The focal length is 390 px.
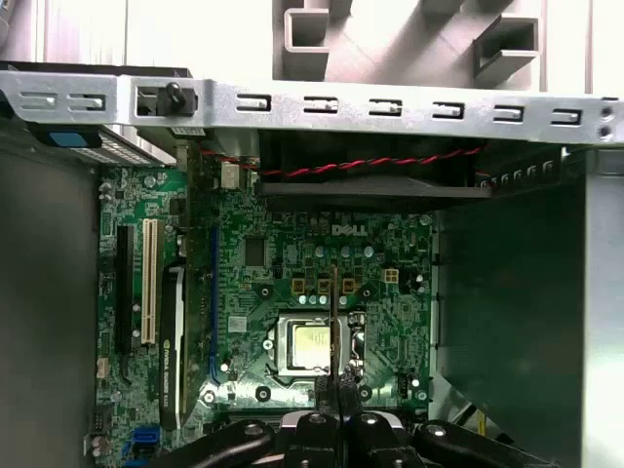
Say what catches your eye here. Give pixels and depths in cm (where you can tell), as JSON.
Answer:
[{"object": "CPU socket", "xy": [310, 343], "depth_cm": 28.0}, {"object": "ram", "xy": [333, 312]}, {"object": "fan", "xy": [361, 171], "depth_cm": 14.3}]

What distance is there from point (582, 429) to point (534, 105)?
0.417 ft

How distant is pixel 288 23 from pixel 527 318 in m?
0.231

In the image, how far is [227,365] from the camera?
279mm

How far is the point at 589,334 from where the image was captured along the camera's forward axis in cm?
15.1

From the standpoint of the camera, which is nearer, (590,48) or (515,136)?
(515,136)

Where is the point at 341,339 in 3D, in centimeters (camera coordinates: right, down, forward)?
(2.2, 7.2, 27.9)

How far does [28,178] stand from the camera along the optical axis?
0.682 feet

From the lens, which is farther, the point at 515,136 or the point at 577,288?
the point at 577,288

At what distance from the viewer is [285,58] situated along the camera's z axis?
0.876ft

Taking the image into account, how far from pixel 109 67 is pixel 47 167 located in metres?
0.100

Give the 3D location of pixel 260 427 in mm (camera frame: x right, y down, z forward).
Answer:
(-14, 52, 106)

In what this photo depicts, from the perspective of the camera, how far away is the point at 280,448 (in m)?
0.102

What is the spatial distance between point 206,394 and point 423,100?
0.247 meters

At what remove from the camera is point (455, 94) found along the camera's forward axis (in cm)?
13.1

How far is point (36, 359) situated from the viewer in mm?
213

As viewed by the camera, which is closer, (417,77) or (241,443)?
(241,443)

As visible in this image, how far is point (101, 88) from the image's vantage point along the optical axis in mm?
123
